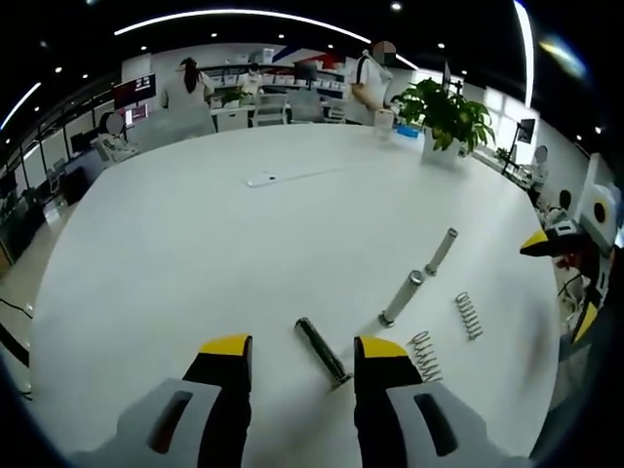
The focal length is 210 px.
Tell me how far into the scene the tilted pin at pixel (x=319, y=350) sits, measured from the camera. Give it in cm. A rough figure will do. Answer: 13 centimeters
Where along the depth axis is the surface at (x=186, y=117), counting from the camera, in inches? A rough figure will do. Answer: 33 inches
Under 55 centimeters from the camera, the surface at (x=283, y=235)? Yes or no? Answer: Yes
